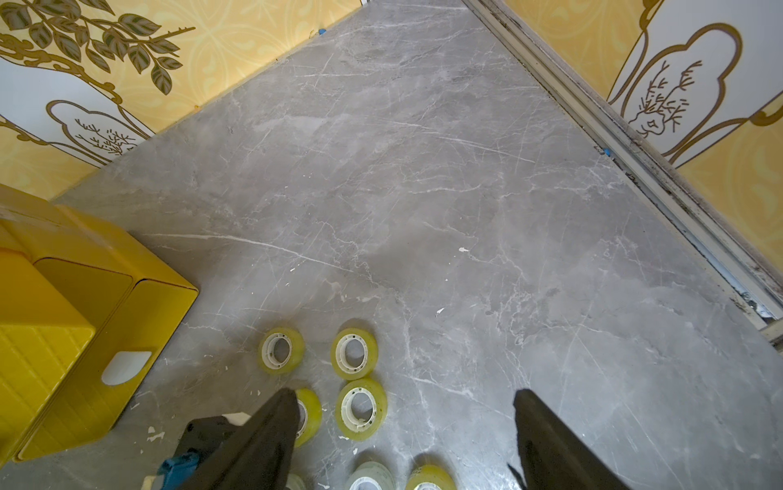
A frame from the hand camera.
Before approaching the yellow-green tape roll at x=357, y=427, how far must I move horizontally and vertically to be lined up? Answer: Left 42 mm / down 175 mm
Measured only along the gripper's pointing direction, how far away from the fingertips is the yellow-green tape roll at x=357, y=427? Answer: 101 mm
